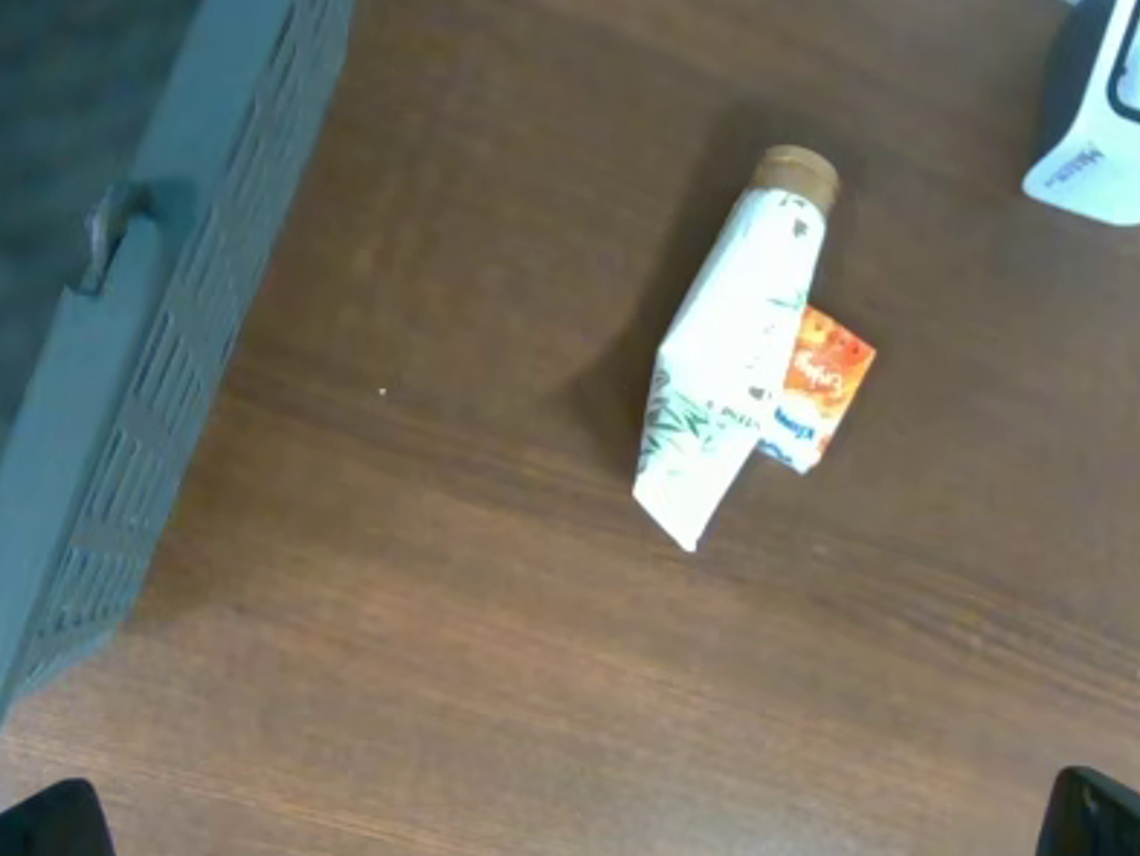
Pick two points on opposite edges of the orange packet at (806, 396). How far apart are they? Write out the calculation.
Actual size ≈ 8.1 cm
Opposite edges: (774, 458), (843, 327)
Size in pixels = √((843 - 774)² + (458 - 327)²) = 148 px
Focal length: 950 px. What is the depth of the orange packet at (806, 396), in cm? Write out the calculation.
Distance from the camera = focal length × actual size / size in pixels = 950 × 8.1 / 148 = 52.0 cm
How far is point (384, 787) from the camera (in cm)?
45.5
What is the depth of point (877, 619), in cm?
51.8
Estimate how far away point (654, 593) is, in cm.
49.4
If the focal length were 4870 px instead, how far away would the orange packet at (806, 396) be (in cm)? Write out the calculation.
Distance from the camera = focal length × actual size / size in pixels = 4870 × 8.1 / 148 = 266.5 cm
